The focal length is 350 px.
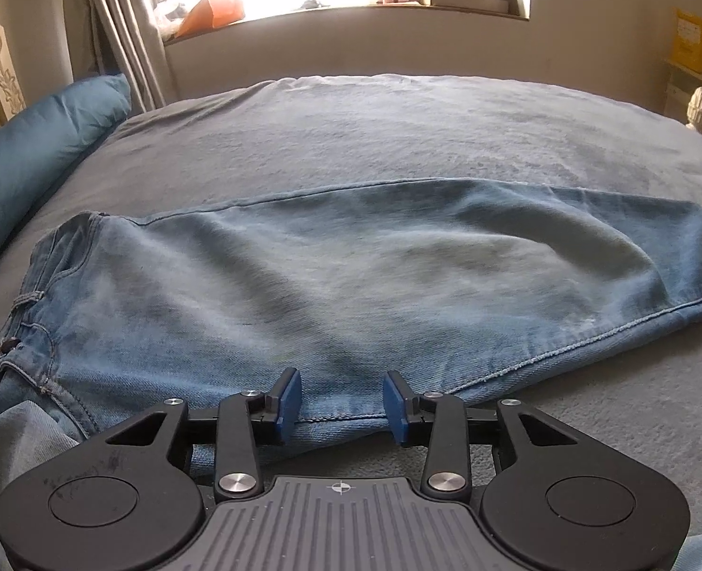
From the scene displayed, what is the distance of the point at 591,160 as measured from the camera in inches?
12.49

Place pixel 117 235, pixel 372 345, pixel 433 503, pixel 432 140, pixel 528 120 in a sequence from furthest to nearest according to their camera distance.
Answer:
pixel 528 120 > pixel 432 140 > pixel 117 235 > pixel 372 345 > pixel 433 503

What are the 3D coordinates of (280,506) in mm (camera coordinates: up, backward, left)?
(-40, -55, 13)

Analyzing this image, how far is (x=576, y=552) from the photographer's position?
36 mm

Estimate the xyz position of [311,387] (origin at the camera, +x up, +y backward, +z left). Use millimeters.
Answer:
(-47, -159, 18)

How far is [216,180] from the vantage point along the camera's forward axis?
1.063 ft

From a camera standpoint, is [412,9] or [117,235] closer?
[117,235]

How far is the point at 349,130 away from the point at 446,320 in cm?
28.2

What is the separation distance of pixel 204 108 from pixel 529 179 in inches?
20.74

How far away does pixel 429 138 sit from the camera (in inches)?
13.70

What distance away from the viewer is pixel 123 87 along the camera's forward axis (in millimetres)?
621

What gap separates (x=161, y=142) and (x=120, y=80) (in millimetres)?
451

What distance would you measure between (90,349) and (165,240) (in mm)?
118

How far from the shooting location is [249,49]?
105.2 cm

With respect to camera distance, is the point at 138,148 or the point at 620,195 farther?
the point at 138,148

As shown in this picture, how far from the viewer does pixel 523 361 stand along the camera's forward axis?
0.15 meters

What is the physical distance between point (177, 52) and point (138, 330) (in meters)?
1.36

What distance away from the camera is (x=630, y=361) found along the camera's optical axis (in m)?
0.15

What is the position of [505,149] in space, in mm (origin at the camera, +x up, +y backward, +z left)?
(145, -329, -164)

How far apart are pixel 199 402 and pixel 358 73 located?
127.8cm

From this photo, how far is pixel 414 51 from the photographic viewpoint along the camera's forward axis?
3.455ft

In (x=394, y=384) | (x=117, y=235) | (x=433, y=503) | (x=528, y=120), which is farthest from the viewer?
(x=528, y=120)

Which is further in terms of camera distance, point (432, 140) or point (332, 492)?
point (432, 140)
